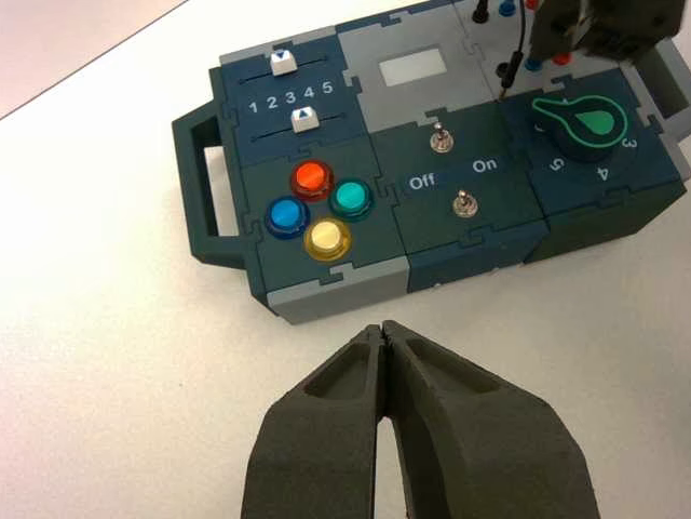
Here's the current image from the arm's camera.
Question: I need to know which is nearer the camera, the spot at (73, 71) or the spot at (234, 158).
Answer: the spot at (234, 158)

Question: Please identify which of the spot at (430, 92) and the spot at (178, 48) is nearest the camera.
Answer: the spot at (430, 92)

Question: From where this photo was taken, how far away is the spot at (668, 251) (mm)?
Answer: approximately 388 mm

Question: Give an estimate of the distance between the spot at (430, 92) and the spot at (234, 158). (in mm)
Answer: approximately 156 mm

